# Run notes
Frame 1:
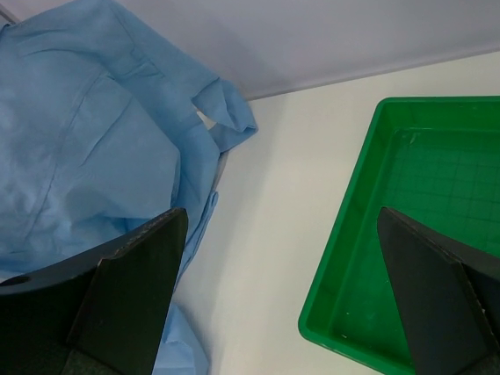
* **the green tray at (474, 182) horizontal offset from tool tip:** Right by 26.2 centimetres.
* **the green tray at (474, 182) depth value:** 46.6 centimetres.
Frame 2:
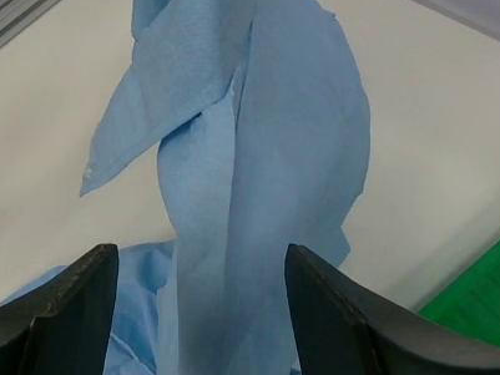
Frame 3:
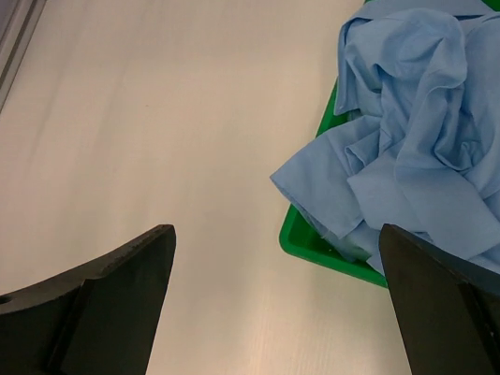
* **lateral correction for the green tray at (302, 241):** Right.
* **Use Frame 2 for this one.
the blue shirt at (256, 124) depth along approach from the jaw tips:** 5.8 centimetres.
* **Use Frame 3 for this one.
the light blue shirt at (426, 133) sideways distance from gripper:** Right by 13.5 centimetres.
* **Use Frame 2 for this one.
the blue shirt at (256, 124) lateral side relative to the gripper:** Right.
